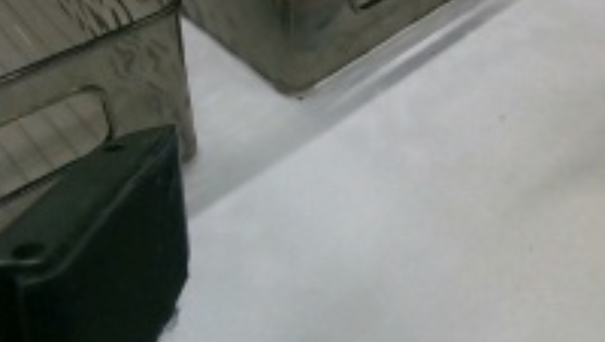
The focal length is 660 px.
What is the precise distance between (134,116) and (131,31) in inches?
1.40

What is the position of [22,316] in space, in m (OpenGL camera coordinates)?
(-0.026, -0.013, -0.066)

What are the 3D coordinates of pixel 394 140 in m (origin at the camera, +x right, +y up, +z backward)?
(0.040, 0.013, -0.281)

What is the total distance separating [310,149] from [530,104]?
0.348 ft

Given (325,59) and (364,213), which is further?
(325,59)

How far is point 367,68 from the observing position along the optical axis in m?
0.308

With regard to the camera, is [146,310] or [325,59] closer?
[146,310]

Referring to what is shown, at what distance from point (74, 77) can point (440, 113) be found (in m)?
0.156

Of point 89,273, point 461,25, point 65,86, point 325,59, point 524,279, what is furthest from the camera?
point 461,25

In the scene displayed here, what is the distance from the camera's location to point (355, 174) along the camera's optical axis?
269 mm

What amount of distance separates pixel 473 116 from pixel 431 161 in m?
0.035

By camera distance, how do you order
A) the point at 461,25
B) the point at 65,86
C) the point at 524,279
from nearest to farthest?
the point at 65,86
the point at 524,279
the point at 461,25

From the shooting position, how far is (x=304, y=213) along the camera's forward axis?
10.11 inches

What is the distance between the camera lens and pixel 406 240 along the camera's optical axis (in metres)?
0.249

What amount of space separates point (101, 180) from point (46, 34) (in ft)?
0.857

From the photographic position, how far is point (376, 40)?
1.019 feet

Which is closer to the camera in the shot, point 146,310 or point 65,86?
point 146,310

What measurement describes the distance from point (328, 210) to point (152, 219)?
17.3 cm

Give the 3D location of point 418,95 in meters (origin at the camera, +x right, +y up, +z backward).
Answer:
(0.054, 0.035, -0.297)

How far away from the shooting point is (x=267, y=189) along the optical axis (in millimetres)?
265

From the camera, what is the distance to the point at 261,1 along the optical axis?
0.876ft

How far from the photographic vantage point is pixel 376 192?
0.263 metres

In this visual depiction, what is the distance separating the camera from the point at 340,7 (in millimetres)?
273
